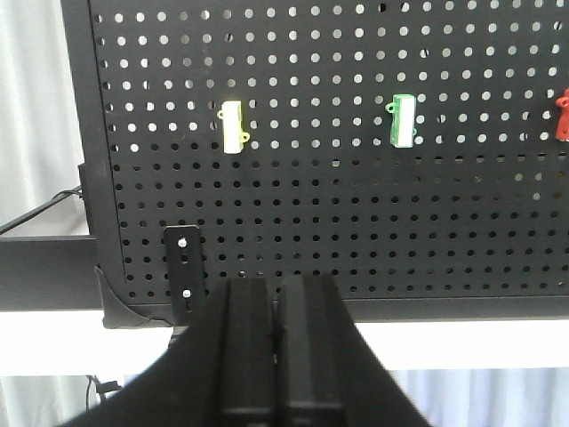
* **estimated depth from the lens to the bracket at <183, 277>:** 373 mm
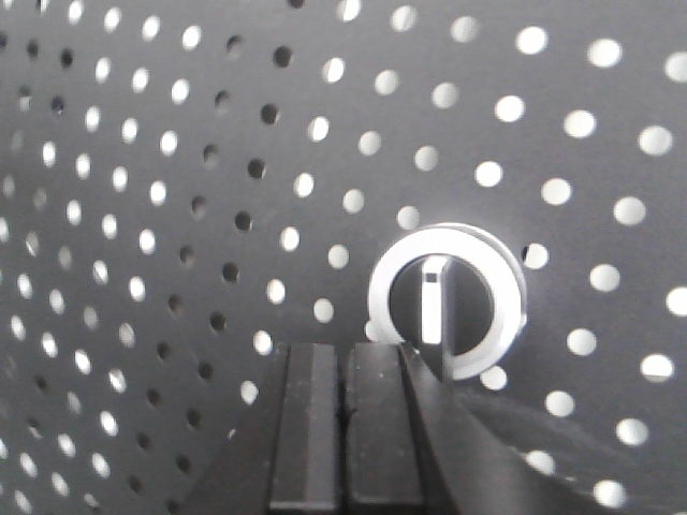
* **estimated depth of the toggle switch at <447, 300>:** 127 mm
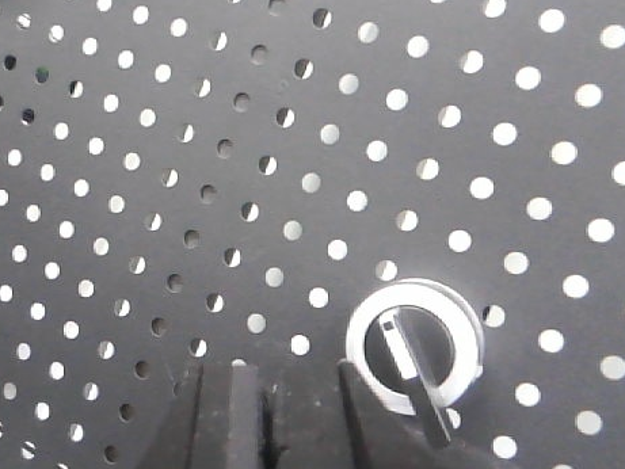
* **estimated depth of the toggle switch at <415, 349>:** 197 mm
